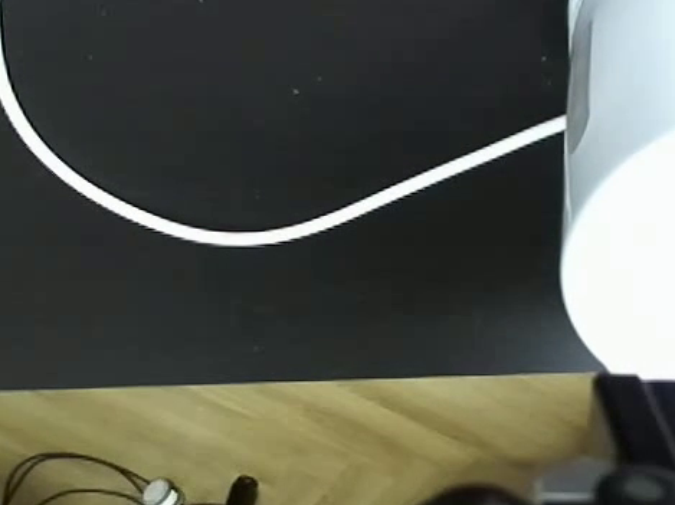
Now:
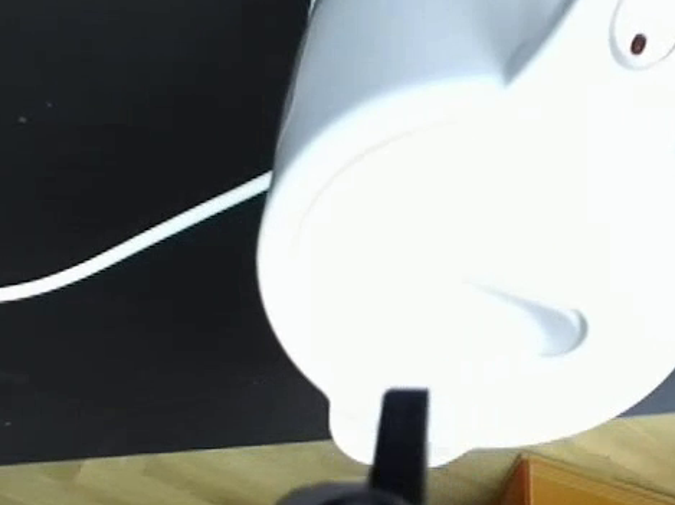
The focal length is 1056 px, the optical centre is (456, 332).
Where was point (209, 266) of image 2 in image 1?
[447, 216]
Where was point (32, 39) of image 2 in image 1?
[312, 17]
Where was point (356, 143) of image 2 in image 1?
[667, 161]
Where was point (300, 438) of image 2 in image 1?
[513, 367]
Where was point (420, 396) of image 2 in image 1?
moved
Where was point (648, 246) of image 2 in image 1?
out of view
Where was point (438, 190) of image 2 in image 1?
out of view
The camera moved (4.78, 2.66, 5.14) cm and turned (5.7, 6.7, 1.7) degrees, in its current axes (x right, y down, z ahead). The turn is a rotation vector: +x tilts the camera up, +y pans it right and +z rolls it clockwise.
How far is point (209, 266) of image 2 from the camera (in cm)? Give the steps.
Same point in image 1: (447, 216)
Lens distortion: small
Corrected for the turn = (447, 216) rotated by (-5.7, -6.7, -1.7) degrees = (321, 323)
Parallax in x = 321 − 209 = 112 px
Pixels from centre = 321 − 456 = -135 px
Depth = (focal length × move right − pixels from centre × move ahead) ÷ parallax = (1056 × 4.78 − (-135) × 5.14) ÷ 112 = (5047.68 − (-693.9)) ÷ 112 = 5741.58 ÷ 112 = 51.3 cm
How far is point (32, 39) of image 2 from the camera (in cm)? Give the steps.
Same point in image 1: (312, 17)
Lens distortion: small
Corrected for the turn = (312, 17) rotated by (-5.7, -6.7, -1.7) degrees = (181, 129)
Parallax in x = 181 − 32 = 149 px
Pixels from centre = 181 − 456 = -275 px
Depth = (focal length × move right − pixels from centre × move ahead) ÷ parallax = (1056 × 4.78 − (-275) × 5.14) ÷ 149 = (5047.68 − (-1413.5)) ÷ 149 = 6461.18 ÷ 149 = 43.4 cm
